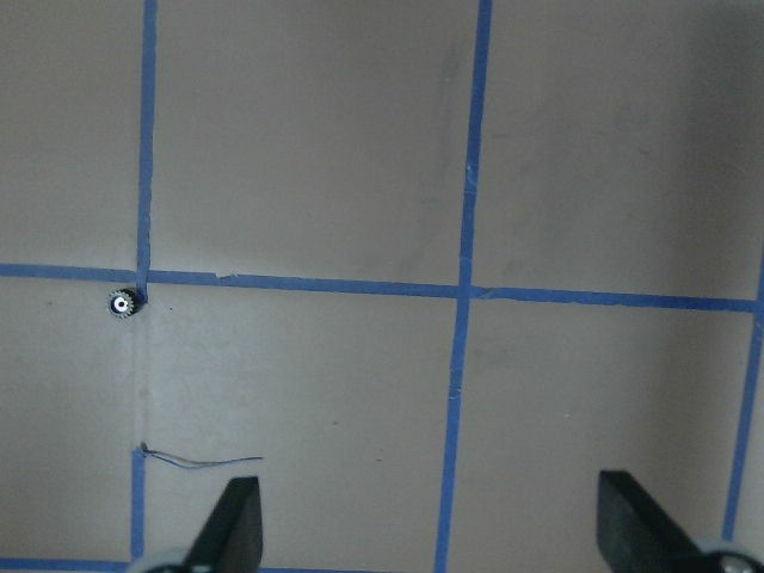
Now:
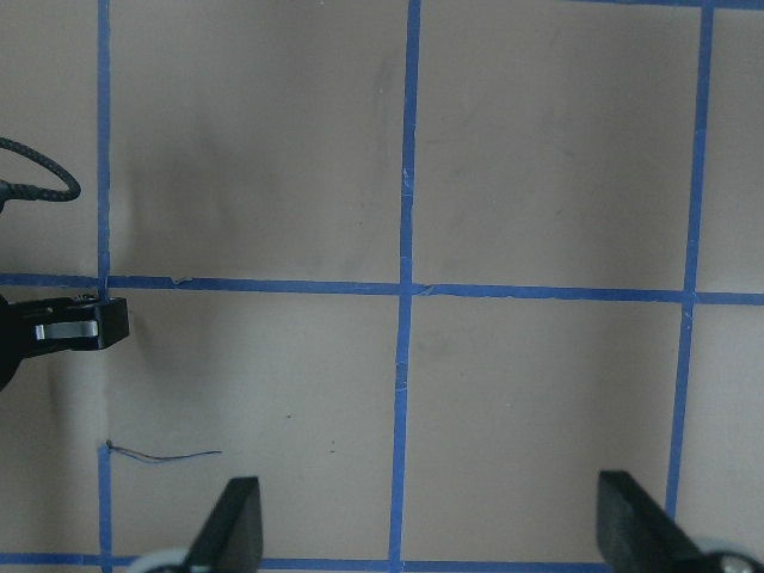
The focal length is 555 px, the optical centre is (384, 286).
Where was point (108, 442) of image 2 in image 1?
[143, 445]
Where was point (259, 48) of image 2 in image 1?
[316, 29]
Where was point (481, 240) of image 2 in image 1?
[546, 242]
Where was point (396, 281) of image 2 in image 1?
[455, 283]
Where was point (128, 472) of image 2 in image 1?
[164, 477]
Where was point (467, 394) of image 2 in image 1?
[524, 404]
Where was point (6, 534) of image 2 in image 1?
[33, 539]
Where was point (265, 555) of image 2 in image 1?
[306, 567]
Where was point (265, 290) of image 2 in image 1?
[315, 289]
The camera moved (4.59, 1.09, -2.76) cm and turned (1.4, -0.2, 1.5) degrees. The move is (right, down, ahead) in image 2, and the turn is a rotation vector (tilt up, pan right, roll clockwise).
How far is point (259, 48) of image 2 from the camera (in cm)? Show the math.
Same point in image 1: (316, 29)
Lens distortion: small
With the camera's turn undone = (316, 29) rotated by (-1.4, 0.2, -1.5) degrees = (312, 47)
Shift in x = 312 - 259 = 53 px
Pixels from centre = 312 - 384 = -72 px
Depth = (focal length * move right - pixels from centre * move ahead) / shift = (555 * 4.59 - (-72) * (-2.76)) / 53 = (2547.45 - 198.72) / 53 = 2348.73 / 53 = 44.3 cm
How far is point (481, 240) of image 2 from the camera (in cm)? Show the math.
Same point in image 1: (546, 242)
Lens distortion: small
With the camera's turn undone = (546, 242) rotated by (-1.4, 0.2, -1.5) degrees = (547, 251)
Shift in x = 547 - 481 = 66 px
Pixels from centre = 547 - 384 = 163 px
Depth = (focal length * move right - pixels from centre * move ahead) / shift = (555 * 4.59 - 163 * (-2.76)) / 66 = (2547.45 - (-449.88)) / 66 = 2997.33 / 66 = 45.4 cm
